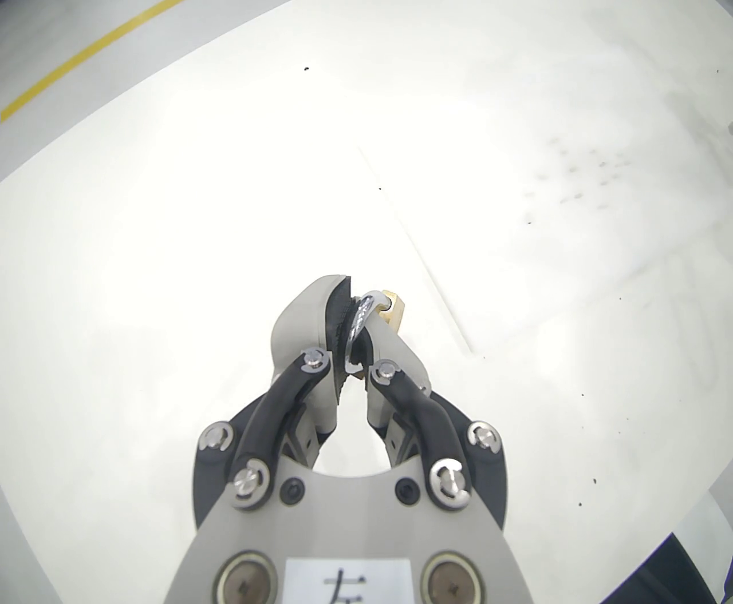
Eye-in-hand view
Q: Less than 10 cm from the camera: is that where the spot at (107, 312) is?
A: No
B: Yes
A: A
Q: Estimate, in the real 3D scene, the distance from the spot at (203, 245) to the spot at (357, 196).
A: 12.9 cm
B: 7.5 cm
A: A
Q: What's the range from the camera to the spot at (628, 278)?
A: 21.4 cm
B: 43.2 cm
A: A
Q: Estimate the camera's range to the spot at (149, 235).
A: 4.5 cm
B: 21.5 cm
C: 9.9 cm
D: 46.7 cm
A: B
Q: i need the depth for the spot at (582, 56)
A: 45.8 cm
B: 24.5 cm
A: B
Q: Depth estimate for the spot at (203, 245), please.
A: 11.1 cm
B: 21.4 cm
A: B
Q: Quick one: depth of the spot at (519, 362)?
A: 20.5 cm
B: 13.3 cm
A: A
